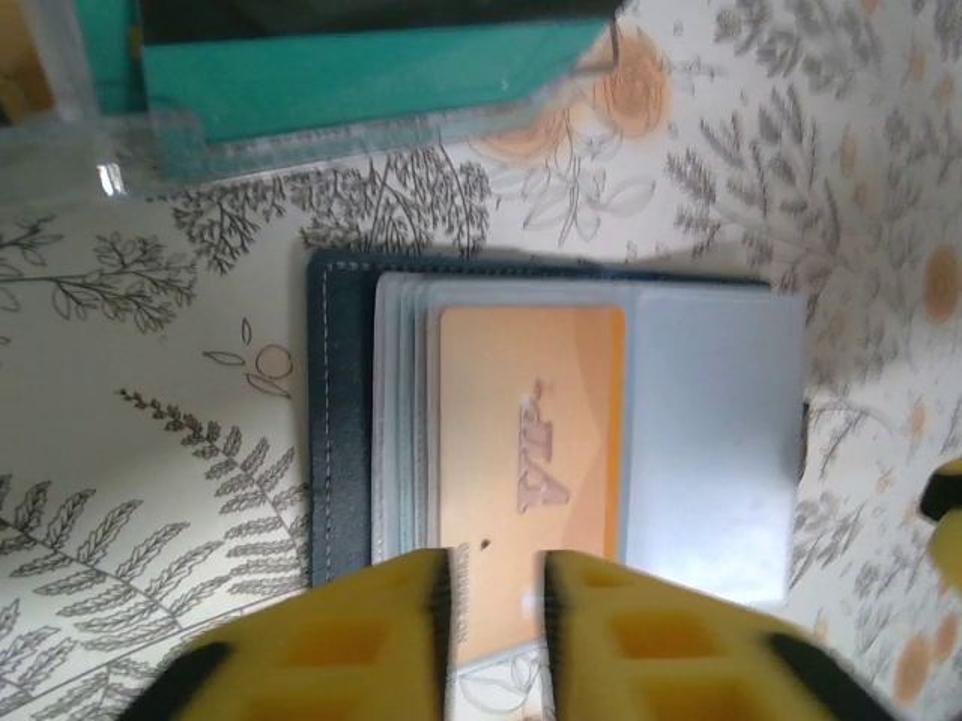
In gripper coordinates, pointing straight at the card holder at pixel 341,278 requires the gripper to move up.
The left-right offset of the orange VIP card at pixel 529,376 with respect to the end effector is 0.9 centimetres right.
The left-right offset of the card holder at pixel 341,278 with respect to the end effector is 3.3 centimetres left.
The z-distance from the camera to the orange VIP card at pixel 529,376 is 14.5 centimetres.
